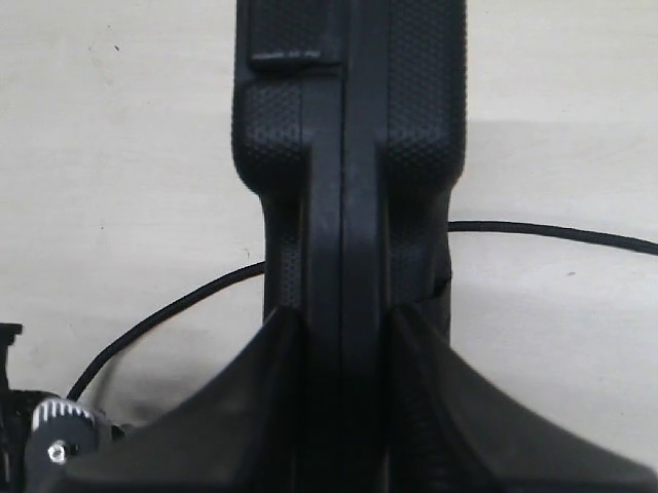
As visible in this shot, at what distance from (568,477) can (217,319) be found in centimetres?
31.3

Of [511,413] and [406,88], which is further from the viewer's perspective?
[406,88]

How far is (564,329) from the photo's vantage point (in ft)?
1.002

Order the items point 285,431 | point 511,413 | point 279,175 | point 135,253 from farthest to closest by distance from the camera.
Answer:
1. point 135,253
2. point 279,175
3. point 285,431
4. point 511,413

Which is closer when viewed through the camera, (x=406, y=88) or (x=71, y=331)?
(x=406, y=88)

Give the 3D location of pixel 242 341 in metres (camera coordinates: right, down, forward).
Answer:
(-0.057, 0.077, 0.341)

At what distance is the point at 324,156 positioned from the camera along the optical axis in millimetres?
111

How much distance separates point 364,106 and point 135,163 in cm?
30.1

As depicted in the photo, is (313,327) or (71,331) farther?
(71,331)

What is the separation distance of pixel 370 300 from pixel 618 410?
0.261m

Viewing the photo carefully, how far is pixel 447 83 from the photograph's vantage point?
11.3 centimetres

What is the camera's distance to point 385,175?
0.367 ft

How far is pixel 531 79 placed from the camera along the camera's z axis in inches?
12.89

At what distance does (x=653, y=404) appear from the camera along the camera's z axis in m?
0.291

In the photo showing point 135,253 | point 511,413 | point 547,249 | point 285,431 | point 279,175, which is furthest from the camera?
point 135,253

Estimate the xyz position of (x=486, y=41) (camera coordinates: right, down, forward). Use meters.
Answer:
(0.105, -0.122, 0.336)

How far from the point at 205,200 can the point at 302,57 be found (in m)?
0.258

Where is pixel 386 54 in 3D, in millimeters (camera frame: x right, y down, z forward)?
(13, -38, 114)

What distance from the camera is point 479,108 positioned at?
331 millimetres

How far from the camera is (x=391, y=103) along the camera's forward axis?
0.112 meters

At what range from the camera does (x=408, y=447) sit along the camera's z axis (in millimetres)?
99

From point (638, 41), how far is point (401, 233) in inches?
11.10

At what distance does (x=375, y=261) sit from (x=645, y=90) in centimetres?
29.0
